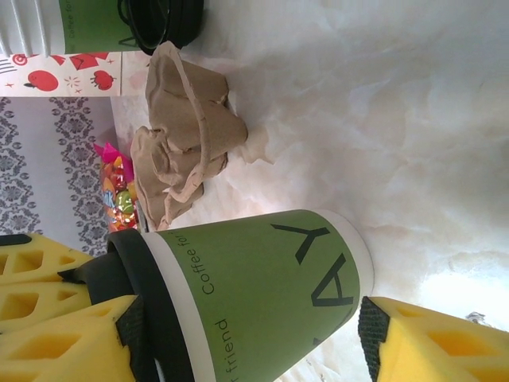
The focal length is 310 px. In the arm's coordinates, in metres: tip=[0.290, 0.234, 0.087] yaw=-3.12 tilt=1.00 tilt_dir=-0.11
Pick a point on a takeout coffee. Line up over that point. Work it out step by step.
Takeout coffee: pixel (262, 294)
Where the gripper would land: (412, 240)
Gap right in the picture: about -0.013 m
Gap up in the picture: about -0.007 m
Picture right, in the arm's axes = (cos(yaw), sin(yaw)) = (cos(-3.12), sin(-3.12)) = (-1.000, -0.022)
Picture up, in the arm's axes = (-sin(yaw), cos(yaw)) = (0.022, -1.000)
Move = gap right * picture right + gap up * picture up = -0.013 * (-1.000, -0.022) + (-0.007) * (0.022, -1.000) = (0.013, 0.007) m
Target = tip + move = (0.290, 0.234) + (0.013, 0.007) = (0.303, 0.241) m
Distance to move = sqrt(0.013^2 + 0.007^2) = 0.015 m
Lined up to begin with (within 0.02 m)? 0.015 < 0.02, so yes
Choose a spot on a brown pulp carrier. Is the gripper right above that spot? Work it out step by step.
Brown pulp carrier: pixel (187, 135)
Where the gripper would land: (412, 240)
Gap right in the picture: about -0.206 m
Gap up in the picture: about 0.020 m
Picture right, in the arm's axes = (cos(yaw), sin(yaw)) = (cos(-3.12), sin(-3.12)) = (-1.000, -0.022)
Picture up, in the arm's axes = (-sin(yaw), cos(yaw)) = (0.022, -1.000)
Move = gap right * picture right + gap up * picture up = -0.206 * (-1.000, -0.022) + 0.020 * (0.022, -1.000) = (0.206, -0.015) m
Target = tip + move = (0.290, 0.234) + (0.206, -0.015) = (0.496, 0.219) m
Distance to move = sqrt(0.206^2 + (-0.015)^2) = 0.207 m
Lined up (within 0.02 m)? 0.207 >= 0.02, so no
